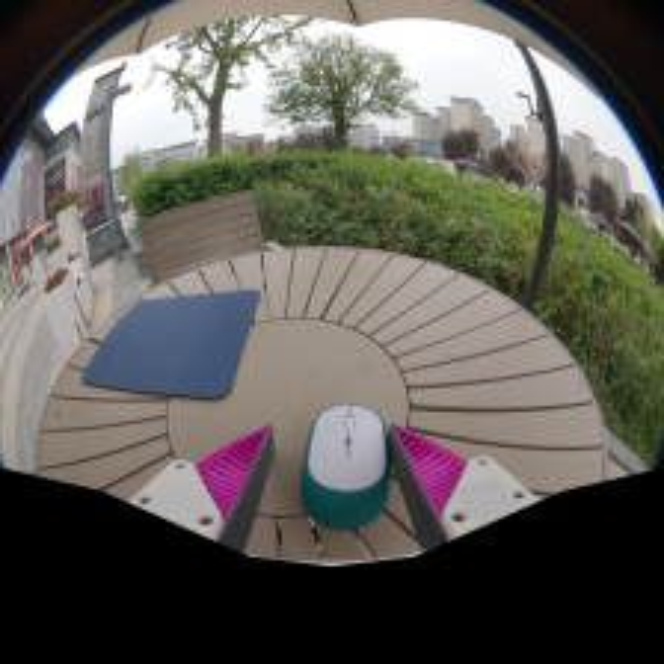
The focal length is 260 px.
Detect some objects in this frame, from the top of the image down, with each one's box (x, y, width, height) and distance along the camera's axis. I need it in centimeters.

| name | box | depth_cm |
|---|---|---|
| brown wooden chair | [139, 190, 125, 95] | 79.7 |
| dark blue mouse pad | [83, 290, 178, 110] | 28.6 |

